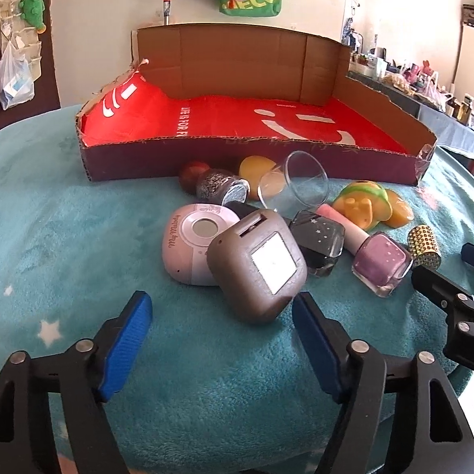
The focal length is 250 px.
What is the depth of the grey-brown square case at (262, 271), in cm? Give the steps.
Physical span ≈ 4.6 cm
Edges: (234, 224), (284, 308)
Span in pixels = √((284 − 234)² + (308 − 224)²) = 98 px
Distance from the camera = focal length × physical span ÷ span in pixels = 250 × 4.6 ÷ 98 = 11.7 cm
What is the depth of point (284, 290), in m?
0.114
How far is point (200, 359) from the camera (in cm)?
10.3
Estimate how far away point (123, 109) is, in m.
0.251
